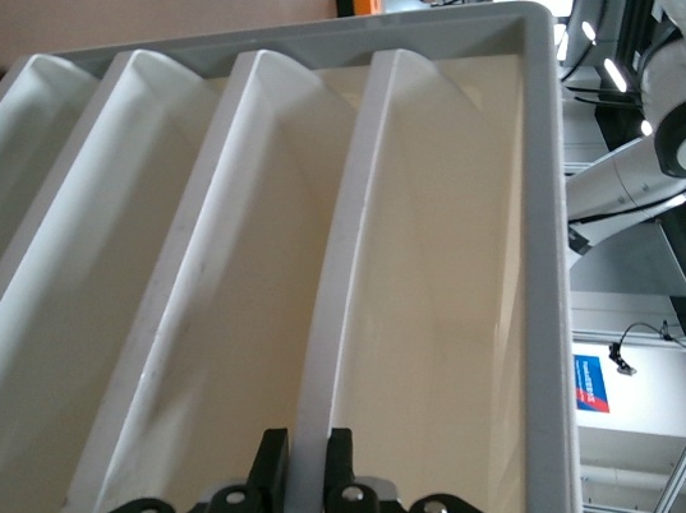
Q: which is nearer, the surface at 380,286 or the surface at 314,366
A: surface at 314,366
Q: How far is the surface at 156,52 to the surface at 314,366? Answer in centimeters. Leave out the unit.
A: 19.6
Q: How far away from the viewer does the surface at 156,52 sit? Answer in centimeters. Leave out the unit.
A: 25.9
Q: Tell me the distance between the camera and the surface at 202,313. Answer in centimeters. Leave out the unit.
A: 19.6
